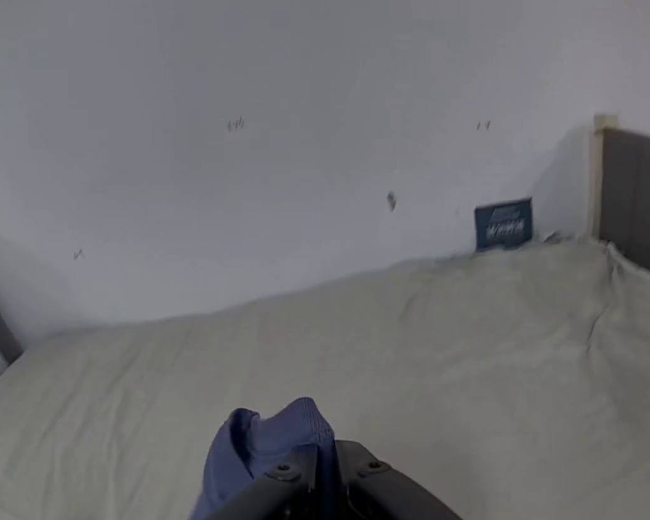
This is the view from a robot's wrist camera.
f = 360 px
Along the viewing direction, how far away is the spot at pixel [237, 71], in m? ~0.788 m
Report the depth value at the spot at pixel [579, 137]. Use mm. ~809 mm
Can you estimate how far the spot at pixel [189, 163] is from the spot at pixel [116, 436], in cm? ~67.3 cm
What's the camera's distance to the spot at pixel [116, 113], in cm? ~81.9 cm
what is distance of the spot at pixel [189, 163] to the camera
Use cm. ~87.9 cm
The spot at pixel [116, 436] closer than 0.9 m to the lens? yep
